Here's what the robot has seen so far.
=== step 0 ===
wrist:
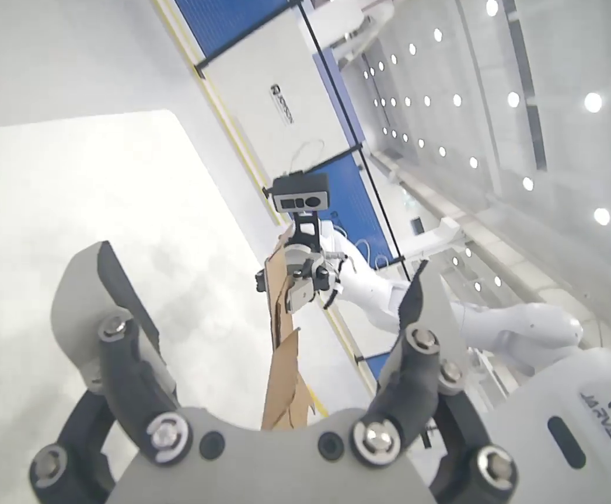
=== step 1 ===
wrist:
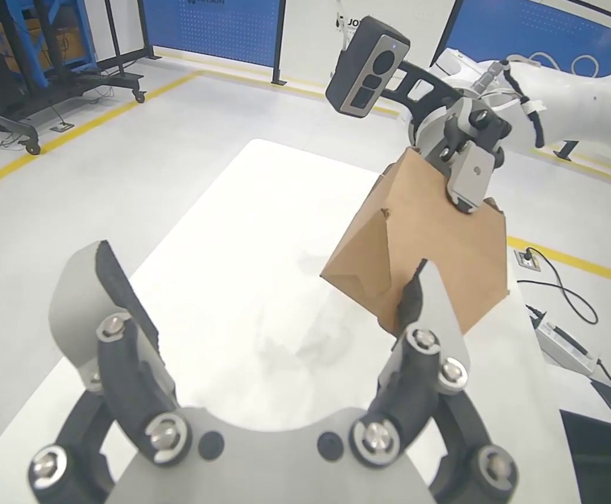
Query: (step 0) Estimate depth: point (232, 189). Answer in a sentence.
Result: Relative to the camera, point (232, 189) sits at a depth of 2.41 metres.
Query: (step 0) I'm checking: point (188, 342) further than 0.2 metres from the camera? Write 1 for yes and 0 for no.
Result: 1
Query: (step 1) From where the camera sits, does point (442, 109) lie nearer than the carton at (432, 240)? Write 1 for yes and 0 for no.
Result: 0
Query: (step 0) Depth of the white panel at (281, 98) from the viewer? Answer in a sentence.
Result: As far as I can tell, the white panel at (281, 98) is 2.79 metres from the camera.
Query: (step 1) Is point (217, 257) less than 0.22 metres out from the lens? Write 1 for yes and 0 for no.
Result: 0
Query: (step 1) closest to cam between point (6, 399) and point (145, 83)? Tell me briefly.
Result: Depth-wise, of point (6, 399) and point (145, 83), the nearer is point (6, 399).
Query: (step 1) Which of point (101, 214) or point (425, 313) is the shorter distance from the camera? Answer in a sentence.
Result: Weighing point (101, 214) against point (425, 313) for camera distance, the nearer is point (425, 313).
